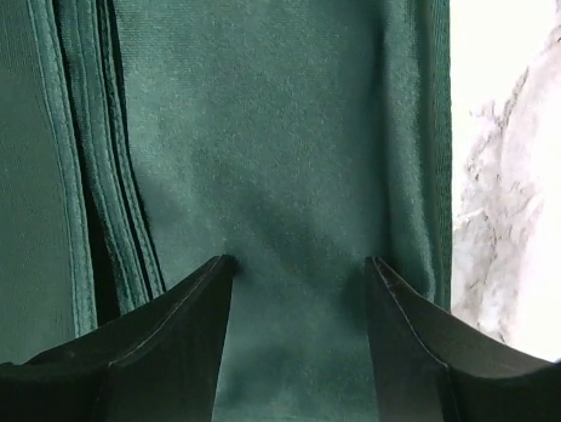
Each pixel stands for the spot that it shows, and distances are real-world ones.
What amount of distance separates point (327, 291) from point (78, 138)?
0.310 ft

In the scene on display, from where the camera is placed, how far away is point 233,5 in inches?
5.35

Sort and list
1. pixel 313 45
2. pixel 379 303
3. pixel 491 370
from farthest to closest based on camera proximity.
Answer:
pixel 313 45 → pixel 379 303 → pixel 491 370

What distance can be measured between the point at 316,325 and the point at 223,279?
4.4cm

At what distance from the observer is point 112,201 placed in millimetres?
161

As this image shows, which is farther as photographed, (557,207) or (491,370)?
(557,207)

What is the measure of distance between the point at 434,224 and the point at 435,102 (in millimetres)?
38

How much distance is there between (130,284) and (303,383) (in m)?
0.071

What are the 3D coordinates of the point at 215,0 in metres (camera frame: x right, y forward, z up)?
(-0.019, 0.136, 0.060)

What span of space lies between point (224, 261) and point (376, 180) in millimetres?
52

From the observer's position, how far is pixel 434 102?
0.134 metres

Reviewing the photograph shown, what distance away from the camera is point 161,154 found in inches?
6.05

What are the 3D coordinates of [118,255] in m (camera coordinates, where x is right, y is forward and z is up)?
(-0.056, 0.168, -0.015)

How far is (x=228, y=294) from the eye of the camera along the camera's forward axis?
0.143 m

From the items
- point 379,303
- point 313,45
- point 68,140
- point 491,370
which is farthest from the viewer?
point 68,140

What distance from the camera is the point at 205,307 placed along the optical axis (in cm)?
11.4

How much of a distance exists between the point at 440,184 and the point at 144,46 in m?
0.099

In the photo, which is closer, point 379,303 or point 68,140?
point 379,303

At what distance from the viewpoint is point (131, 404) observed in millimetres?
72

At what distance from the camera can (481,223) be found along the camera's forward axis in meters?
0.147

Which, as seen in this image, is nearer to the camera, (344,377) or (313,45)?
(313,45)

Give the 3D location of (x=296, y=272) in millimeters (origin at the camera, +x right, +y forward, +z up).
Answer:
(5, 158, -20)

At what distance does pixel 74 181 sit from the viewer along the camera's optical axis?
0.527ft
